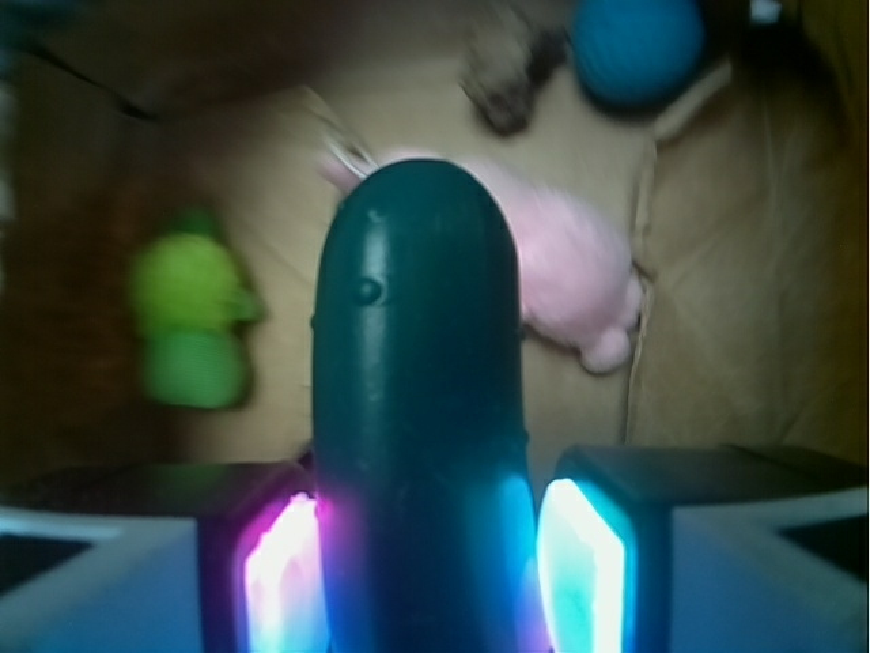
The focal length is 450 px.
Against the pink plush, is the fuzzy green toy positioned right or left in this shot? Left
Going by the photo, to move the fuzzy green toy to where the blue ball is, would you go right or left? Right
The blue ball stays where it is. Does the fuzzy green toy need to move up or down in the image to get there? Up
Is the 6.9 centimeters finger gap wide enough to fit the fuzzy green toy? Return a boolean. True
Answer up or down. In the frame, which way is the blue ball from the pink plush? Up
